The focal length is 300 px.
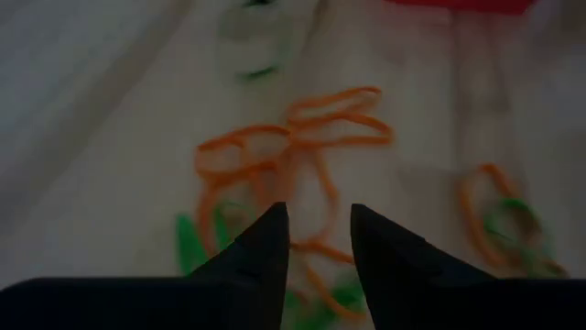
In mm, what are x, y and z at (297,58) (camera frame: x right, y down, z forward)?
(2, -95, 258)

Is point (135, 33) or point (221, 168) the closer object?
point (221, 168)

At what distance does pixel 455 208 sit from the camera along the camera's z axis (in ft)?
0.625

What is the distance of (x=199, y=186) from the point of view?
0.183 metres

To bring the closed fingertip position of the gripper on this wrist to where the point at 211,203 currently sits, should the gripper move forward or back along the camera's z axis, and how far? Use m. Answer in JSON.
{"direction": "forward", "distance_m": 0.068}

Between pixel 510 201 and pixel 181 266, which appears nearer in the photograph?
pixel 181 266

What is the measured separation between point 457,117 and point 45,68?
0.325 metres

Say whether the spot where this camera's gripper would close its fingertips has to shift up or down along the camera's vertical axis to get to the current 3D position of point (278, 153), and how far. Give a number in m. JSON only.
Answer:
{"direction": "up", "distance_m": 0.029}

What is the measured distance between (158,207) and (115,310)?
0.150 m

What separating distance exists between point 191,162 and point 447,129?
0.189 meters

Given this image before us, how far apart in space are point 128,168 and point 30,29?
178 millimetres

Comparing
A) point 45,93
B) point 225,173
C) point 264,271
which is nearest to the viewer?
point 264,271

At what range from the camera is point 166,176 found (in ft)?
0.608

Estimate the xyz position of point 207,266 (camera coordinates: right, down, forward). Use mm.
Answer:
(-19, 21, 63)

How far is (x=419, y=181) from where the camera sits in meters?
0.200

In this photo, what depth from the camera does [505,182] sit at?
205 millimetres

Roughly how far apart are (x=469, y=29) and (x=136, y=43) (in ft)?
1.064

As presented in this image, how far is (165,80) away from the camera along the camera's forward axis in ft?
0.756

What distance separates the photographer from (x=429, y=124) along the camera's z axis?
0.229m

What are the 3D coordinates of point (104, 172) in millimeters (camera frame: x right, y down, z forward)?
(-119, 3, 183)

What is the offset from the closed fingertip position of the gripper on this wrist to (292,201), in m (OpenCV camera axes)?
(-0.012, 0.002, 0.074)

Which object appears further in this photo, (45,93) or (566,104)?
(566,104)

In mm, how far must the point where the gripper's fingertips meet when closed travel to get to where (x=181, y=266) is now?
91

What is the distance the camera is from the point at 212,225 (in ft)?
0.559

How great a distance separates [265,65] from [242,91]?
0.036 meters

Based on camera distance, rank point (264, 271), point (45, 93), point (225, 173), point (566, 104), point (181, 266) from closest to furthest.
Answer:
point (264, 271) → point (181, 266) → point (225, 173) → point (45, 93) → point (566, 104)

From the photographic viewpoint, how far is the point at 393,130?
222 mm
